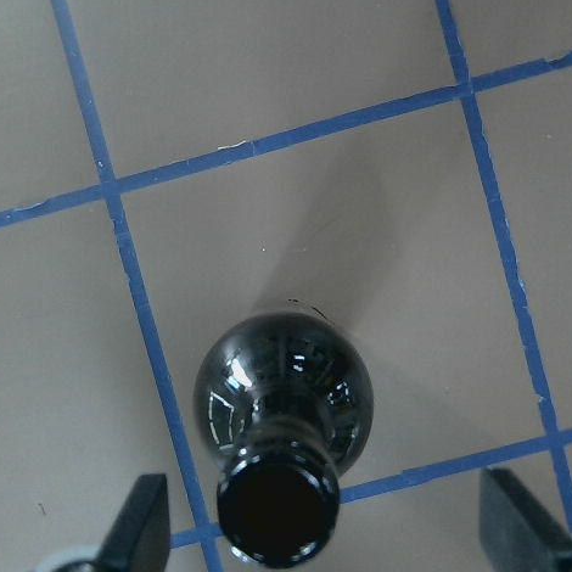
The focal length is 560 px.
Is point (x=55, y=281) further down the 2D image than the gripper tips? nope
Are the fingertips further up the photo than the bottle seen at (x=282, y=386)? nope
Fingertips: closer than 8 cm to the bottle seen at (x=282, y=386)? yep
